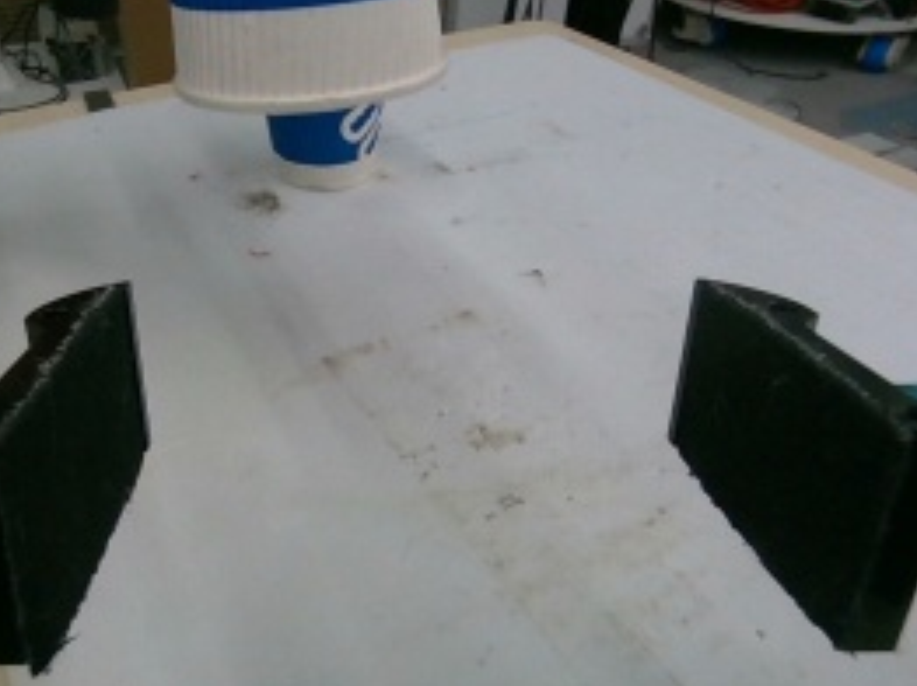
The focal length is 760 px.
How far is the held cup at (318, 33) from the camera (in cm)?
20.3
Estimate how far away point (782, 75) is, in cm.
258.2
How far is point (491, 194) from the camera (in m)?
0.431
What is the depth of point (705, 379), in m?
0.102
